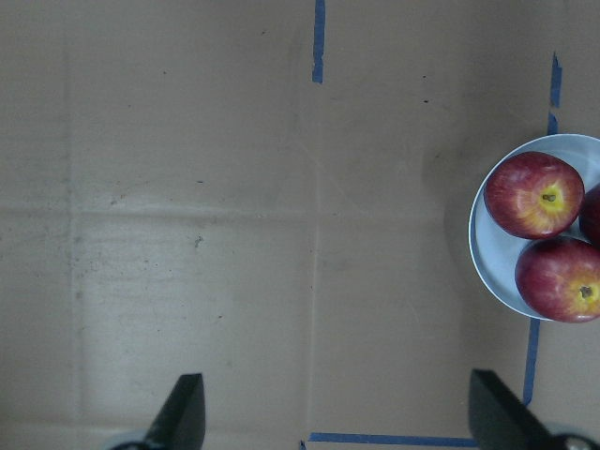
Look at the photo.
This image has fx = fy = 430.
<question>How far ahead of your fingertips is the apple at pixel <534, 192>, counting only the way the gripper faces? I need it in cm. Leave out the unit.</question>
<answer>21</answer>
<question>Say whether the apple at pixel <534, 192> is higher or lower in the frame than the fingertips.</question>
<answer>higher</answer>
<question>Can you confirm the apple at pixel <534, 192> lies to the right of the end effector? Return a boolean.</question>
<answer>true</answer>
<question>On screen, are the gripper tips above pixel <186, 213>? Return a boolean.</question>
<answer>false</answer>
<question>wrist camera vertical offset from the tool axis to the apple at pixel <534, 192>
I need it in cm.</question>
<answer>up by 7</answer>
